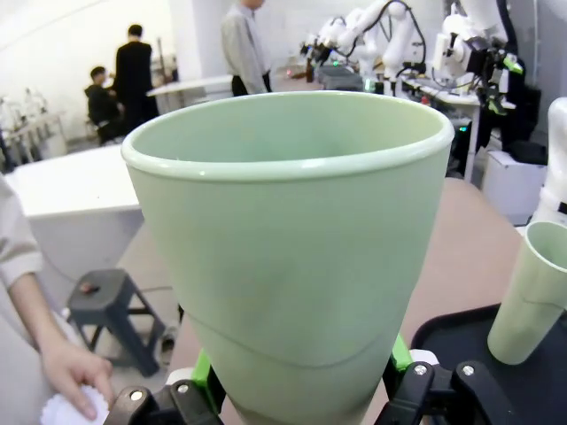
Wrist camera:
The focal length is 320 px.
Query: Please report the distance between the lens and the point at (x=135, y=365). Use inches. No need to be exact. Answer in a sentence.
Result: From where the picture was taken, the point at (x=135, y=365) is about 47 inches away.
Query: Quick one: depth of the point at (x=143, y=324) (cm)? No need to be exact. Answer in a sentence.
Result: The camera is separated from the point at (x=143, y=324) by 146 centimetres.
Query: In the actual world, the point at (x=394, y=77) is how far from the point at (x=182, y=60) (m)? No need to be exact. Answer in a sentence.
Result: The distance from the point at (x=394, y=77) to the point at (x=182, y=60) is 2.34 metres.
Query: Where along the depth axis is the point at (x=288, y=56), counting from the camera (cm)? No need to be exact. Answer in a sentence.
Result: Relative to the camera, the point at (x=288, y=56) sits at a depth of 437 centimetres.
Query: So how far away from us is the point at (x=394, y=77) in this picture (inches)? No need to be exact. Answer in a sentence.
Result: The estimated depth of the point at (x=394, y=77) from the camera is 68 inches.
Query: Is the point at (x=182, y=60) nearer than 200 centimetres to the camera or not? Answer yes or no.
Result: no
